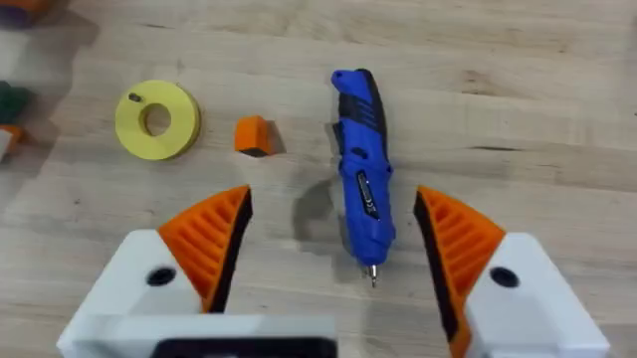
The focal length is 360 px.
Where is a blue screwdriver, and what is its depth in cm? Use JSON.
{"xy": [365, 170], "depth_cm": 37.0}
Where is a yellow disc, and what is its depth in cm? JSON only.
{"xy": [151, 147], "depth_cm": 40.2}
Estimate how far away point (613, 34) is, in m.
0.409
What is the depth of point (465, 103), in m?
0.410
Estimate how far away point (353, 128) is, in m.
0.376
